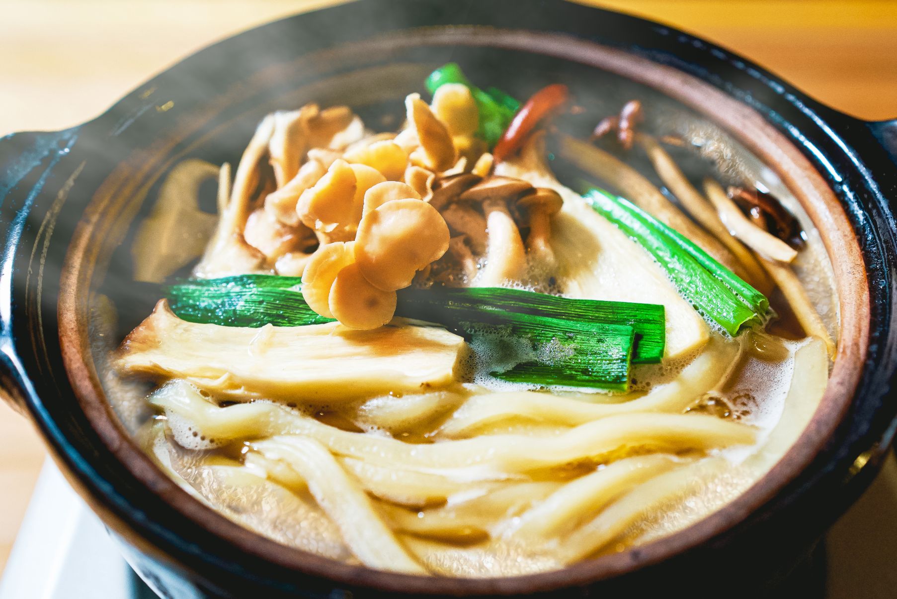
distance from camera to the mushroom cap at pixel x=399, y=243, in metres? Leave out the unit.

0.183

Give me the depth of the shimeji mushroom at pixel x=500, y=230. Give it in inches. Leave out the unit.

8.4

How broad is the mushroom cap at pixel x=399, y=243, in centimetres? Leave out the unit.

2.0

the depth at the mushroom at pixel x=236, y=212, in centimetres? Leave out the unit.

23.0

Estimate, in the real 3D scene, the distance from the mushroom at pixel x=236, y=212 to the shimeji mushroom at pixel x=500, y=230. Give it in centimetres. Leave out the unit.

7.0

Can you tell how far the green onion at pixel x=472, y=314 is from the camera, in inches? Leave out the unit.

7.9

